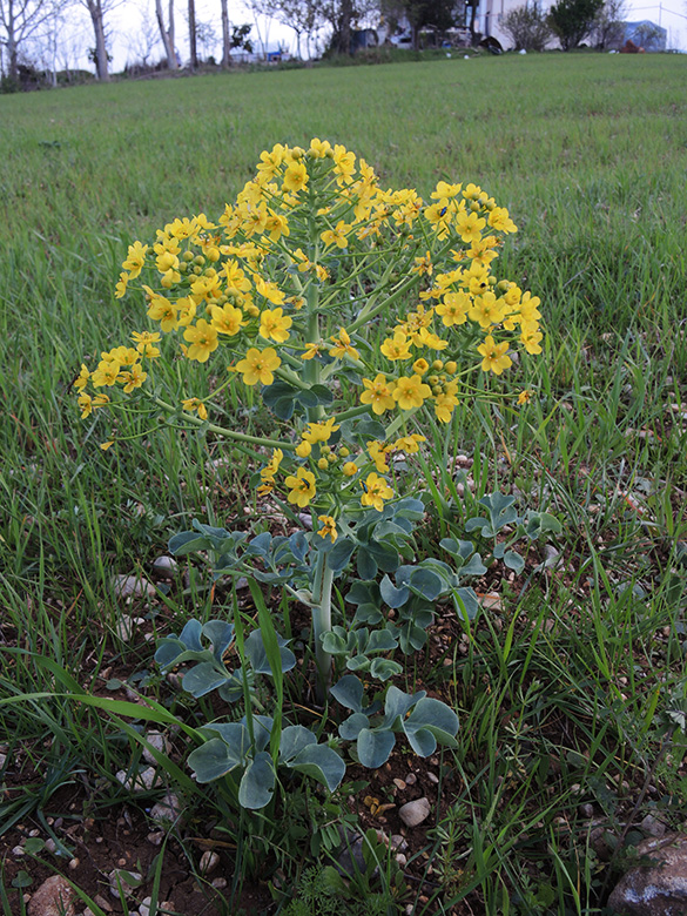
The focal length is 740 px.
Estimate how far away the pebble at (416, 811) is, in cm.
56.0
